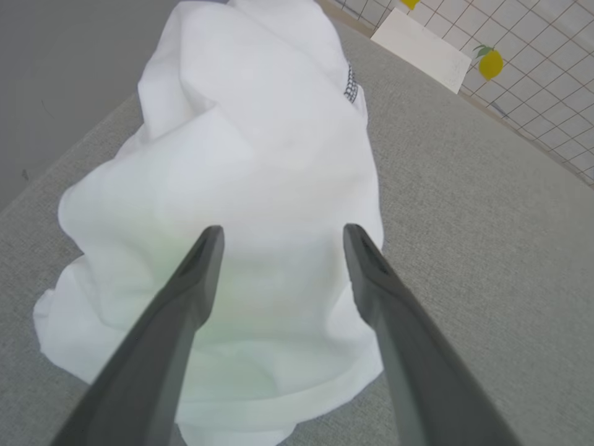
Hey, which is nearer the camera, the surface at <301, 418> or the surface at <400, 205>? the surface at <301, 418>
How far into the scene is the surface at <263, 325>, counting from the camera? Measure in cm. 13.1 centimeters
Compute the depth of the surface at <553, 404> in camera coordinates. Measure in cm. 20.6 centimeters
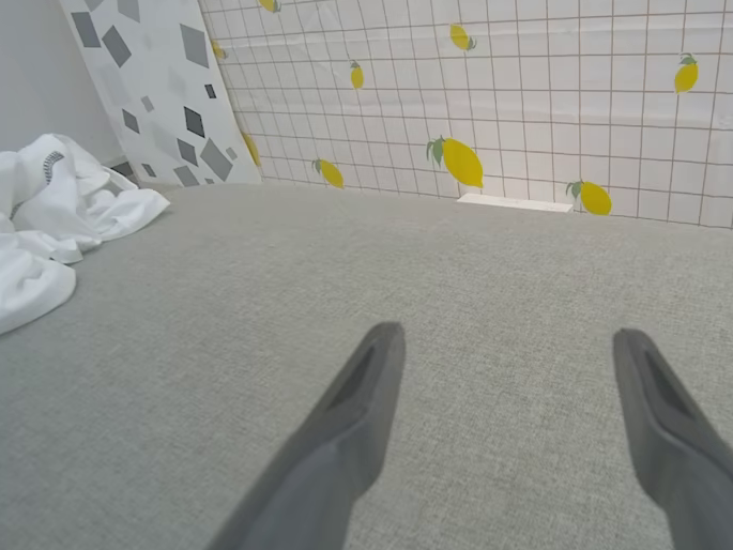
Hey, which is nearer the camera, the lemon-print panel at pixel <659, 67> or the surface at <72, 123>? the lemon-print panel at pixel <659, 67>
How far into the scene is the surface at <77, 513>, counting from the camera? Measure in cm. 21.4 centimeters
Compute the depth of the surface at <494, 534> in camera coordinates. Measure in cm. 15.5 centimeters
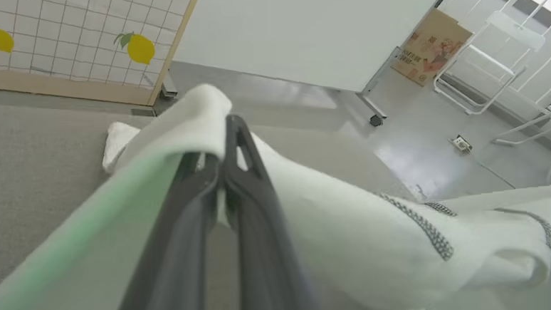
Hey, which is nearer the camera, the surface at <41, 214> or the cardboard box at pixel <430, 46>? the surface at <41, 214>
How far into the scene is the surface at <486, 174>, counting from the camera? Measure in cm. 213.7 centimeters
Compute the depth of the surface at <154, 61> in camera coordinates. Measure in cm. 93.2 centimeters
